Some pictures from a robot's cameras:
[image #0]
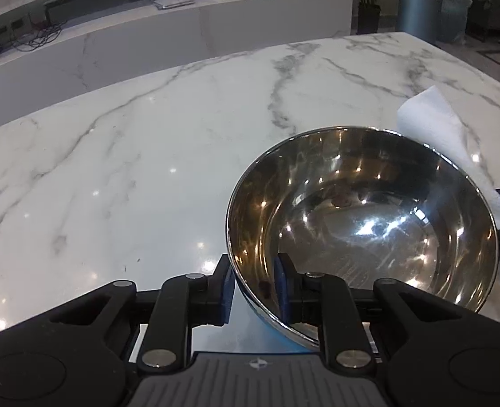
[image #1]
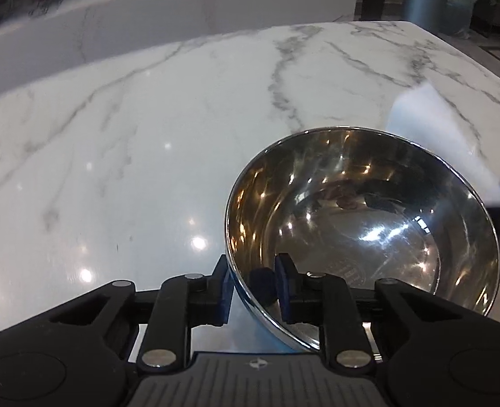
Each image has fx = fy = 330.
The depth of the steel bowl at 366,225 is 17.9 centimeters.
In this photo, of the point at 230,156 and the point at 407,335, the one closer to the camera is the point at 407,335.
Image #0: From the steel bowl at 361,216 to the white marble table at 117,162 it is 23.0 centimeters.
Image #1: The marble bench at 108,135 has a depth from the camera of 29.3 centimeters.
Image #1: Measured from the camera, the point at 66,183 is 25.2 centimeters away.
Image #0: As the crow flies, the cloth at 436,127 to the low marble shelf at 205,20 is 132.9 centimeters.
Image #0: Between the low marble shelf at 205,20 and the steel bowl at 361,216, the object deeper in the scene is the low marble shelf.
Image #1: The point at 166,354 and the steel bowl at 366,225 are 14.3 centimeters apart.
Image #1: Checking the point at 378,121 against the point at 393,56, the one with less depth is the point at 378,121.
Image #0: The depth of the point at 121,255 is 22.5 centimeters.
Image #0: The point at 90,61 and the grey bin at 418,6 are 164.4 centimeters apart.
